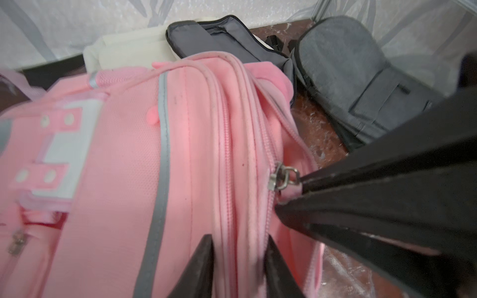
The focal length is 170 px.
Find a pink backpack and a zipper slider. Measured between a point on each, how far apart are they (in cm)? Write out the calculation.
Pink backpack: at (141, 159), depth ~ 13.1 cm
Zipper slider: at (279, 181), depth ~ 7.8 cm
Gap across the image ~ 9.5 cm
Depth gap = 13.1 - 7.8 = 5.3 cm
Straight-line distance = sqrt(gap across the image**2 + depth gap**2) = sqrt(9.5**2 + 5.3**2) = 10.9 cm
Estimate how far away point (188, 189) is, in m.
0.109
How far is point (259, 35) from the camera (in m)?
0.502
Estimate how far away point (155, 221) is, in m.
0.108
